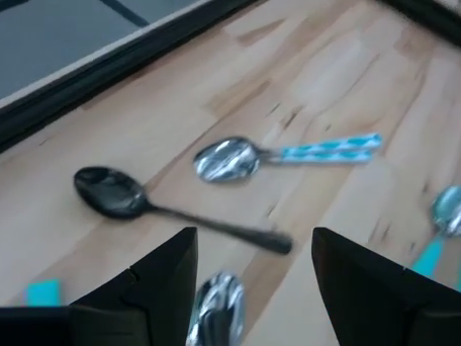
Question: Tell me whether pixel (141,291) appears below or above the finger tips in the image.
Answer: below

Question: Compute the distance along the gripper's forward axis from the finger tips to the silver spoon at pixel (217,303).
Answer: 0.076m

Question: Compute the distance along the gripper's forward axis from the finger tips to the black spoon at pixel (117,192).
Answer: 0.121m

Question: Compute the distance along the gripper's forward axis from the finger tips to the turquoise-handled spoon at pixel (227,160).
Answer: 0.176m

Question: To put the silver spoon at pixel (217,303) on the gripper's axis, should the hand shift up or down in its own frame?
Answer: down

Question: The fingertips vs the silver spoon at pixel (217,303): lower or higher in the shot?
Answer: higher

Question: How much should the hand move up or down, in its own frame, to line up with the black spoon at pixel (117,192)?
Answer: down by 0.029m

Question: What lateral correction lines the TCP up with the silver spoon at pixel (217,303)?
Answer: left by 0.016m

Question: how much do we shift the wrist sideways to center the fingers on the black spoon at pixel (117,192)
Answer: left by 0.088m

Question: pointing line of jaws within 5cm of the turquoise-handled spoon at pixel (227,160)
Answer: yes

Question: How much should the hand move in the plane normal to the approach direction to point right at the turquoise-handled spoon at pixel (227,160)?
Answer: left by 0.009m, down by 0.021m

